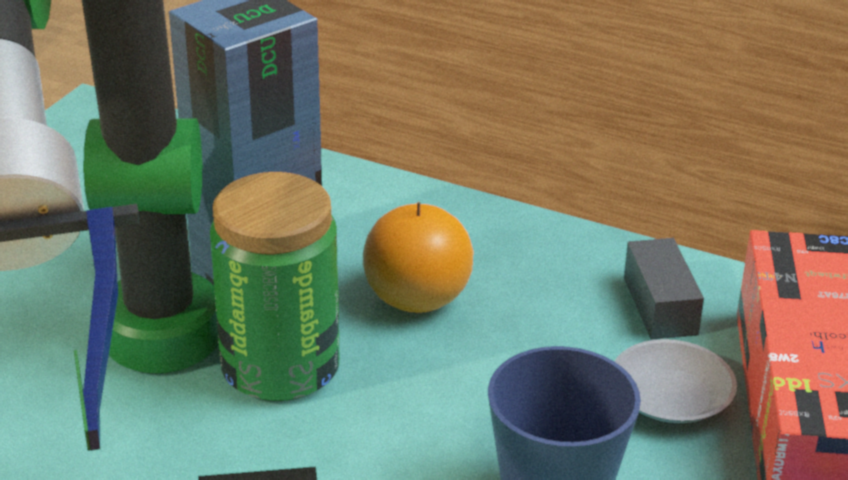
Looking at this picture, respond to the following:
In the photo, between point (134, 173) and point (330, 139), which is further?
point (330, 139)

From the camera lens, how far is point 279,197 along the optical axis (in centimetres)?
92.3

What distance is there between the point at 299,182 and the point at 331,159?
26.7cm

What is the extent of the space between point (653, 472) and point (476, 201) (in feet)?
1.009

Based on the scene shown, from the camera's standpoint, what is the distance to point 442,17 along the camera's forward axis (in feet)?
4.973

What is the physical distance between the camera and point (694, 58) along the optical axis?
4.646ft

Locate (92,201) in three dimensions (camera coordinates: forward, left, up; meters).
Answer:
(0.918, 0.198, 0.023)

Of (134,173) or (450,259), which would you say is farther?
(450,259)

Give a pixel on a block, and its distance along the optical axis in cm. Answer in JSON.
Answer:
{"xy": [663, 288], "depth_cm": 101.7}

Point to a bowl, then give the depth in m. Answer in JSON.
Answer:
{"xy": [679, 380], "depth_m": 0.982}

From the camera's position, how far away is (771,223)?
1472 mm

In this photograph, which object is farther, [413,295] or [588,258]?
[588,258]

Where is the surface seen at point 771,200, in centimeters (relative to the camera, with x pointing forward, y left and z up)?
(145.8, -33.0, 3.7)

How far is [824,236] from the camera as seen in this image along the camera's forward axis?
1.000m

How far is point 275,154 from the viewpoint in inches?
38.79

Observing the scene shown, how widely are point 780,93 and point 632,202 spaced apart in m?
0.202

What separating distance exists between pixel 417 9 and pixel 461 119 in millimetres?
124

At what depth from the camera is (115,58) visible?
0.860 meters

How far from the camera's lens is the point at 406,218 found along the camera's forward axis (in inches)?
39.94
